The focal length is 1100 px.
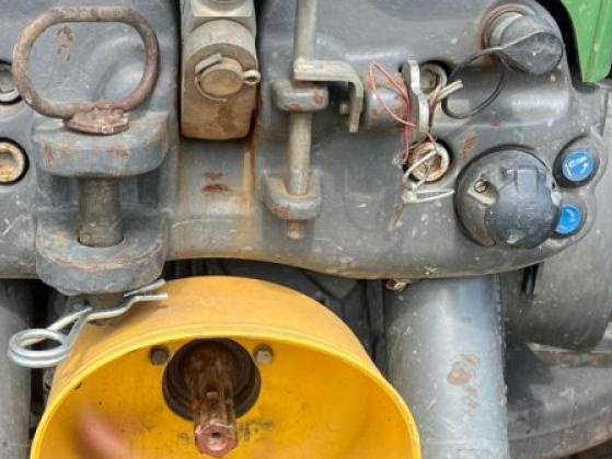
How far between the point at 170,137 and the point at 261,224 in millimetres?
159

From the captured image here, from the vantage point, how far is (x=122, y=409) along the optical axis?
1.29 metres

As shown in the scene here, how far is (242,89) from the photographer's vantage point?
1172mm

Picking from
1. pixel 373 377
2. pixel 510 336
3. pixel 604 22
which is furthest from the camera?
pixel 510 336

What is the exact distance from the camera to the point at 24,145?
4.06ft

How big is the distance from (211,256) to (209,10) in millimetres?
331

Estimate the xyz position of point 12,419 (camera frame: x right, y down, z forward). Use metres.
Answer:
(-0.37, 0.24, 1.36)

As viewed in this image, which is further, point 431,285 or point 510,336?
point 510,336

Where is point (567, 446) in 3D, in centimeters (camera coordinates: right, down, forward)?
(43, 36, 189)

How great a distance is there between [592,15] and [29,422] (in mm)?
859

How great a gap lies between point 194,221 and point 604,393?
92cm

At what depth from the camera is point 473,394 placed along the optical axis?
140 cm

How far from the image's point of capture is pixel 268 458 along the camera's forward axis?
1.33 meters

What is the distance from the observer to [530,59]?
1211 mm

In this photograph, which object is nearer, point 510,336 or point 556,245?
point 556,245

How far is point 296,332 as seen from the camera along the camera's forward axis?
1127 mm

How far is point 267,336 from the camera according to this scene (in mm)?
1106

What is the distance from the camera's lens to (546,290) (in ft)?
5.28

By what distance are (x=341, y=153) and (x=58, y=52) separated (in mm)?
345

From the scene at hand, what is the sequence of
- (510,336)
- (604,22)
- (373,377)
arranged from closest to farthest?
(373,377)
(604,22)
(510,336)

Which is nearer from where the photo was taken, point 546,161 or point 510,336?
point 546,161

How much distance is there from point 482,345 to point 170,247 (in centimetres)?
43

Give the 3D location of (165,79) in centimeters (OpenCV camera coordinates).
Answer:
(-16, -17, 122)
